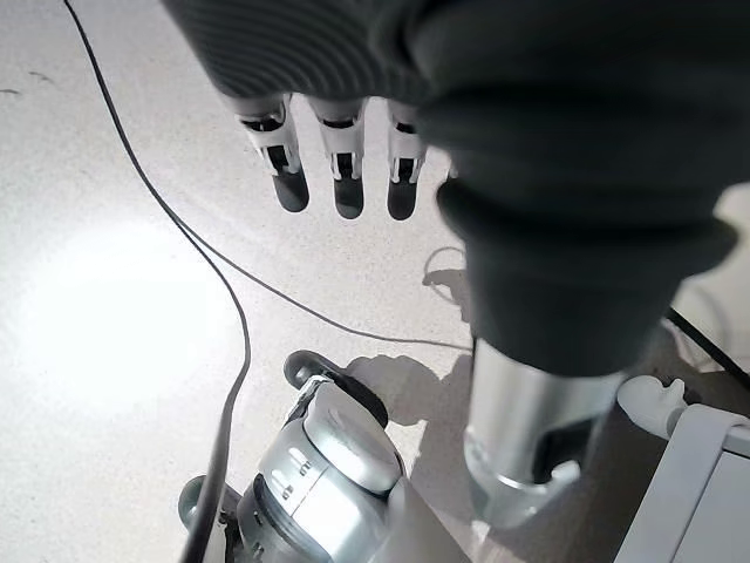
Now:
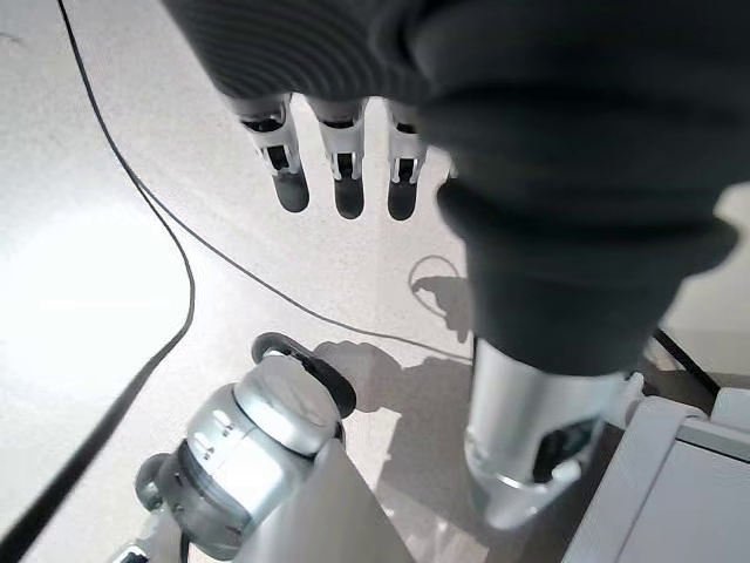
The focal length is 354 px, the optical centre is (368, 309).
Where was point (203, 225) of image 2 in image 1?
[232, 250]
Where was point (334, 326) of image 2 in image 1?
[361, 338]
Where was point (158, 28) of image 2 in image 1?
[181, 59]
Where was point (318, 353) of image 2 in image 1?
[349, 370]
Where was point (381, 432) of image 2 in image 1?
[414, 447]
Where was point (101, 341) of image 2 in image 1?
[139, 368]
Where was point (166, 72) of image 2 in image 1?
[191, 101]
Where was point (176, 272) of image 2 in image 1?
[208, 297]
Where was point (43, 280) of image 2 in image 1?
[83, 311]
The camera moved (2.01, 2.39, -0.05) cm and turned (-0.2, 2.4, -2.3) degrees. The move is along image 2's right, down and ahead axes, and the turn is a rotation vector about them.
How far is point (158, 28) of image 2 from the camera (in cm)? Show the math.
Match in image 1: (181, 59)
Lens distortion: small
Corrected for the turn = (181, 59) rotated by (0.2, -2.4, 2.3) degrees = (172, 44)
Disparity in y = 44 - 28 = 16 px
Pixels from centre = 44 - 309 = -265 px
Depth = (focal length * move down - pixels from centre * move ahead) / disparity = (354 * 2.39 - (-265) * (-0.05)) / 16 = (846.06 - 13.25) / 16 = 832.81 / 16 = 52.1 cm
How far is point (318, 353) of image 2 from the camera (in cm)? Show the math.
Match in image 1: (349, 370)
Lens distortion: small
Corrected for the turn = (349, 370) rotated by (0.2, -2.4, 2.3) degrees = (332, 368)
Disparity in y = 368 - 353 = 15 px
Pixels from centre = 368 - 309 = 59 px
Depth = (focal length * move down - pixels from centre * move ahead) / disparity = (354 * 2.39 - 59 * (-0.05)) / 15 = (846.06 - (-2.95)) / 15 = 849.01 / 15 = 56.6 cm
